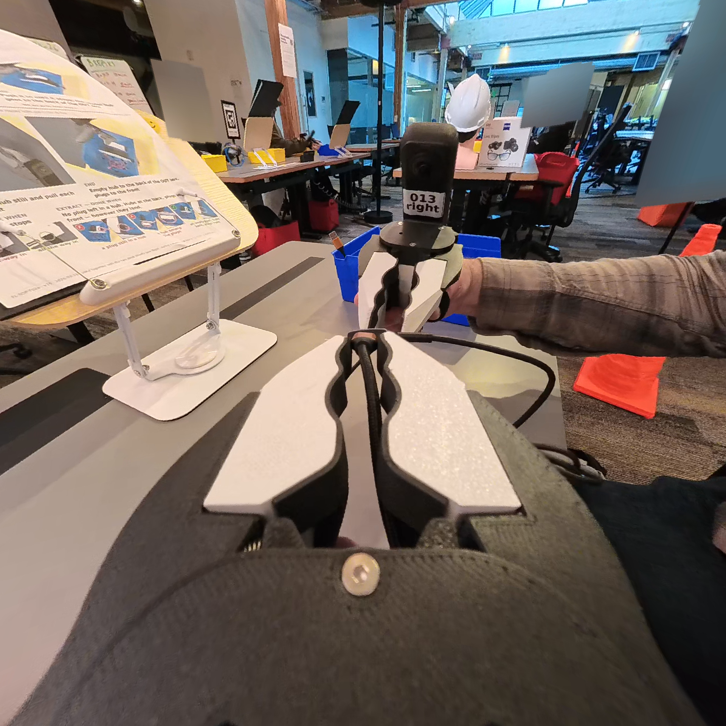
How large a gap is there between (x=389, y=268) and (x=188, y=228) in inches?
12.09

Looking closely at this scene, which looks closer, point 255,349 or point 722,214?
point 255,349

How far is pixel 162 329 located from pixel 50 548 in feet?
1.277

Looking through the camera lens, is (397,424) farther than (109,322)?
No

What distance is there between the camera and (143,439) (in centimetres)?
37.2

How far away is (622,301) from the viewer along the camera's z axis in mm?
325

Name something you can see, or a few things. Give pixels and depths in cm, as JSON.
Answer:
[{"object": "white stand", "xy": [189, 361], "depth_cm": 47.6}, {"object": "blue bin", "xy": [347, 271], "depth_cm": 58.9}]

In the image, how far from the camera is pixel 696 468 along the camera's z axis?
107.7 cm

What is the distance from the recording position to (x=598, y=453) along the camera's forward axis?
1138 mm

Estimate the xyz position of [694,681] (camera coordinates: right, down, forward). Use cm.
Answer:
(25.5, 24.5, 23.4)

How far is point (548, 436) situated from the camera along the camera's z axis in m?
0.358

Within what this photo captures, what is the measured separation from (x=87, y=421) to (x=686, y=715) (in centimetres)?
53.7

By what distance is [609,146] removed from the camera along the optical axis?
15.205ft

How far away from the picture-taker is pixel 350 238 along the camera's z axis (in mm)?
3376

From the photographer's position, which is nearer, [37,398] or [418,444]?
[418,444]

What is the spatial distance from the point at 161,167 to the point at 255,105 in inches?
96.08

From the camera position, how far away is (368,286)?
0.253m

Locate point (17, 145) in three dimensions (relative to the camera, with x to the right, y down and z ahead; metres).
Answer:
(-0.357, -0.225, 0.315)
